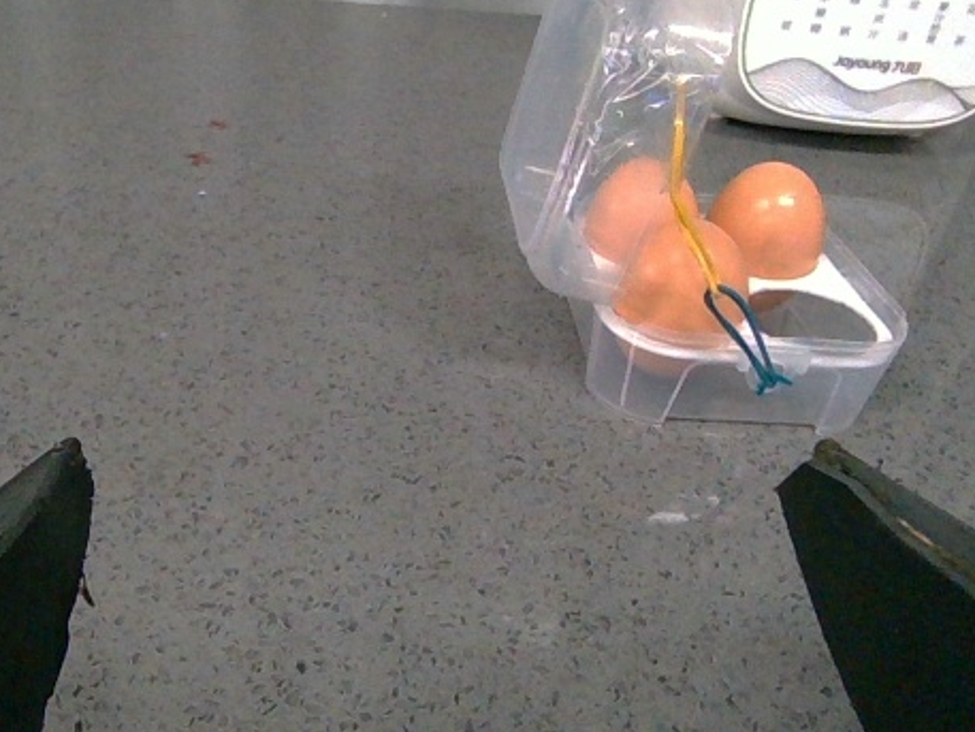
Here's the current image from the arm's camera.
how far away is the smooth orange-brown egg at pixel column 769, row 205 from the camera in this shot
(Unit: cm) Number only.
29.4
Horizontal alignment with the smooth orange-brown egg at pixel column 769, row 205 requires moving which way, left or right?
right
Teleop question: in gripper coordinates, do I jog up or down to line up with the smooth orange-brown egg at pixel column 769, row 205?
down
